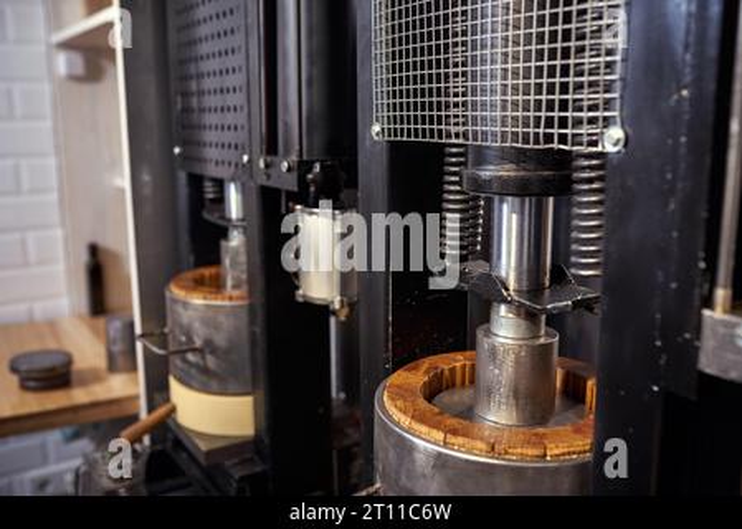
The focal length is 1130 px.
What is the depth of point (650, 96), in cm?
110.7
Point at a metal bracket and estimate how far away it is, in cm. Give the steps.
Pixel: (534, 300)
Edges: (460, 280), (599, 301)
Apparent size = √((599 - 460)² + (301 - 280)²) = 141 px
Real size ≈ 16.7 cm
Depth = focal length · real size / apparent size = 1130 · 16.7 / 141 = 133.8 cm
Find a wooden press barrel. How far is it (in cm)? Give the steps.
Pixel: (476, 442)
Edges: (375, 428), (590, 445)
Apparent size = √((590 - 375)² + (445 - 428)²) = 216 px
Real size ≈ 24.3 cm
Depth = focal length · real size / apparent size = 1130 · 24.3 / 216 = 127.1 cm
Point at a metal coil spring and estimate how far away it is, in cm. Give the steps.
Pixel: (584, 161)
Edges: (587, 276), (590, 12)
Apparent size = √((590 - 587)² + (276 - 12)²) = 264 px
Real size ≈ 30.3 cm
Depth = focal length · real size / apparent size = 1130 · 30.3 / 264 = 129.7 cm
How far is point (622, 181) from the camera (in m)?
1.147
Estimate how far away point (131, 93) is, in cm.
231.6
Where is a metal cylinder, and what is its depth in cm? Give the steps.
Pixel: (518, 328)
Edges: (513, 425), (524, 197)
Apparent size = √((524 - 513)² + (425 - 197)²) = 228 px
Real size ≈ 27.3 cm
Depth = focal length · real size / apparent size = 1130 · 27.3 / 228 = 135.3 cm
